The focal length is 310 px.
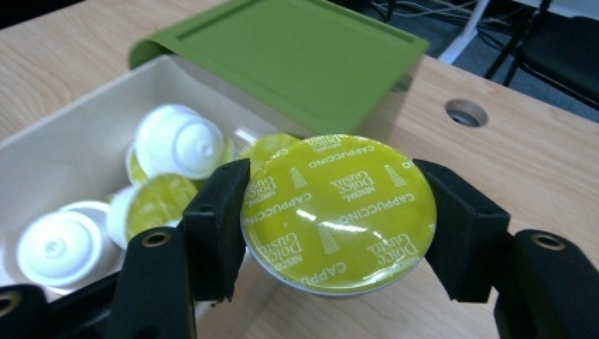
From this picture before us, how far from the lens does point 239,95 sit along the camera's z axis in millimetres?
180

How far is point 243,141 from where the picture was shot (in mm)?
207

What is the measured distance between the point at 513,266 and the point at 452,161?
27.0cm

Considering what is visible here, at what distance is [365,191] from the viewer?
0.075 meters

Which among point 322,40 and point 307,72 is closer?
point 307,72

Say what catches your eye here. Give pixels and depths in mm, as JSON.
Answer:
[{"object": "box", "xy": [75, 154], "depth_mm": 176}]

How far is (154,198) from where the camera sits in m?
0.158

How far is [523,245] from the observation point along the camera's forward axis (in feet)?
0.207

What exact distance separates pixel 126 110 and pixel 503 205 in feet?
1.043

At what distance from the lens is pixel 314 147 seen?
3.41 inches

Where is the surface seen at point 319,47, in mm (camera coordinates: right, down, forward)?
(14, -79, 198)

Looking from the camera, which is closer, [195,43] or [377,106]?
[377,106]

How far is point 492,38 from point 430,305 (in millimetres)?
1829

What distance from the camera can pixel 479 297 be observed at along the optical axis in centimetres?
7.3

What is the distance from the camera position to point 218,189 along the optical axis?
77mm

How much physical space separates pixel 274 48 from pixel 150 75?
0.080 m

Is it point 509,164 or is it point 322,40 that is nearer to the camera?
point 322,40

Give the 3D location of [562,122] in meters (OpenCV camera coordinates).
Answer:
(0.311, -0.057, 0.358)
